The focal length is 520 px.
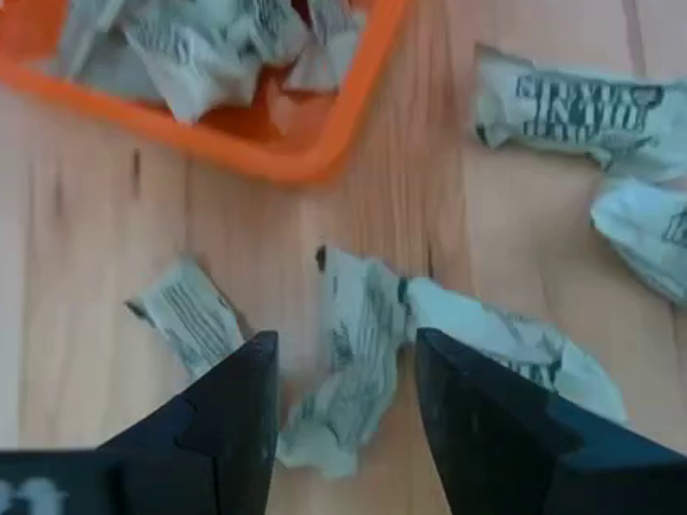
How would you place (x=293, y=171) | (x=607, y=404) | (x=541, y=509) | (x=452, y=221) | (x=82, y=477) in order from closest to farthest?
(x=82, y=477)
(x=541, y=509)
(x=293, y=171)
(x=607, y=404)
(x=452, y=221)

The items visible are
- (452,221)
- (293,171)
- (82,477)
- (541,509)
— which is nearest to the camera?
(82,477)

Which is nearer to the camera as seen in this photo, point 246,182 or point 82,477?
point 82,477

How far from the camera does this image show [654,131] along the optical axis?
0.421ft

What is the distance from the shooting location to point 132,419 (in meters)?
0.140

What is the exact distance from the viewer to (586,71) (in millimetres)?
130

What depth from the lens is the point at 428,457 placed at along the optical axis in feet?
0.422

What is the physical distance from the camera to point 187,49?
0.127 m

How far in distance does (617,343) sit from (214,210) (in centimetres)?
10.9

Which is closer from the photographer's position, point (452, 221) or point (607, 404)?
point (607, 404)

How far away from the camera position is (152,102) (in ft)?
0.474

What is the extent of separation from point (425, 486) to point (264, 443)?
0.198 ft

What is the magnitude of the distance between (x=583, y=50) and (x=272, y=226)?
3.69 inches

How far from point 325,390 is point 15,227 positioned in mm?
111

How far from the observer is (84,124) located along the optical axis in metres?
0.158

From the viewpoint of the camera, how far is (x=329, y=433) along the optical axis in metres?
0.123

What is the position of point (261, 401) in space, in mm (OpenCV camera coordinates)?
(-13, 22, 78)

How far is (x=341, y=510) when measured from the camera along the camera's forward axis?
0.423 ft

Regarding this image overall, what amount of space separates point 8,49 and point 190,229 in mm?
91

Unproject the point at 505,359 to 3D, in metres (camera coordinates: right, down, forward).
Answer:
(0.036, 0.023, 0.118)

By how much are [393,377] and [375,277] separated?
2.4 centimetres

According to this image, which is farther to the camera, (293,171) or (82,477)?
(293,171)

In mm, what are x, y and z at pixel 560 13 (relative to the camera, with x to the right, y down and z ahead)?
(57, -65, 143)
